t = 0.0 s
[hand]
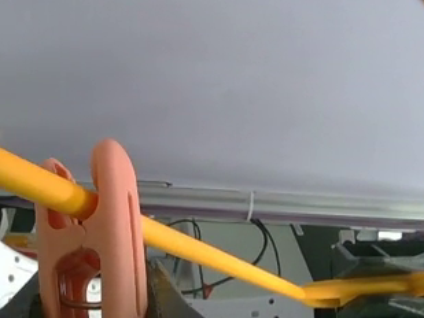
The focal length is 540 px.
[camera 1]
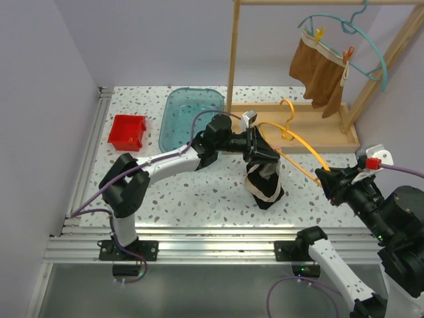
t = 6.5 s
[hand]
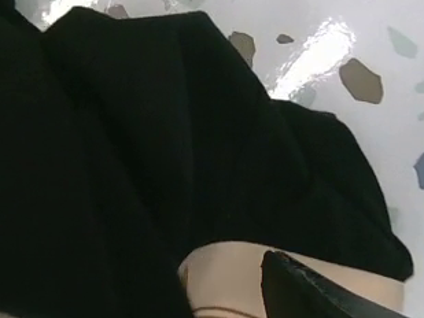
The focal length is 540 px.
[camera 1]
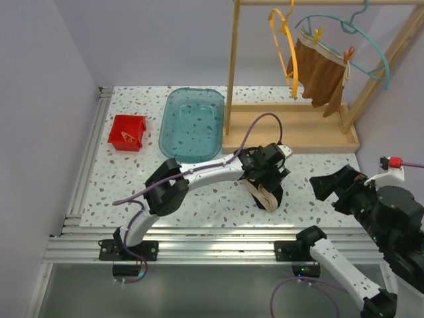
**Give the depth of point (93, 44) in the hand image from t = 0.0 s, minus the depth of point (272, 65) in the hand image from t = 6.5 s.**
37.9 cm.

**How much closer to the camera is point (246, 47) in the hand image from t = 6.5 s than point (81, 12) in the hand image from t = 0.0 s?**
35.3 cm.

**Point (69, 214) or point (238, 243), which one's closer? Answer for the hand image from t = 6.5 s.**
Point (69, 214).

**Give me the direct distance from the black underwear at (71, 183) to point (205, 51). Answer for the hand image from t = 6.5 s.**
5.9 cm.

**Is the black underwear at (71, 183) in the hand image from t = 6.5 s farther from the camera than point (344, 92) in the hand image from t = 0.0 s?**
No.

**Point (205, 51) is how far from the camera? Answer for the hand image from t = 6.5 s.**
15.3 cm.

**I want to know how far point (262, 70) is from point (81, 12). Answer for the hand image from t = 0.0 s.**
21.2 cm.

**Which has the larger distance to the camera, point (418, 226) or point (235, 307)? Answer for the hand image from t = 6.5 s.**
Point (418, 226).

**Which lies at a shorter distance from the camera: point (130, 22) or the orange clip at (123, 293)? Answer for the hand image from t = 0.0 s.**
The orange clip at (123, 293).

